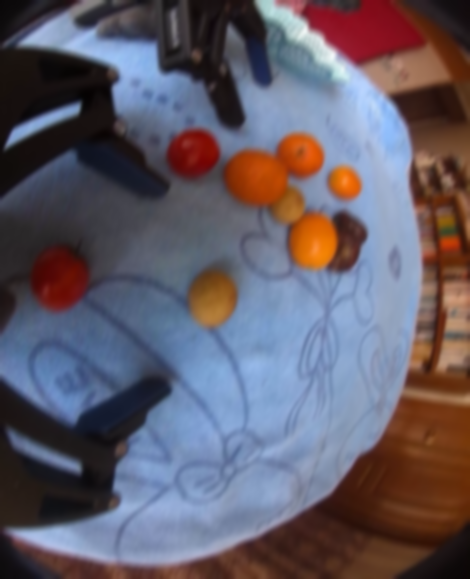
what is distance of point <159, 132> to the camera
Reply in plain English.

10.5 centimeters.

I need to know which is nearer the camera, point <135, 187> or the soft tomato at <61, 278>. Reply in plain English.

The soft tomato at <61, 278> is closer.

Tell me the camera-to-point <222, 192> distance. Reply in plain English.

Its depth is about 13.2 centimeters.

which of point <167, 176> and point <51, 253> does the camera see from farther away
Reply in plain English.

Point <167, 176> is deeper.

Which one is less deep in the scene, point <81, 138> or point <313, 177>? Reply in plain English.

That's point <81, 138>.

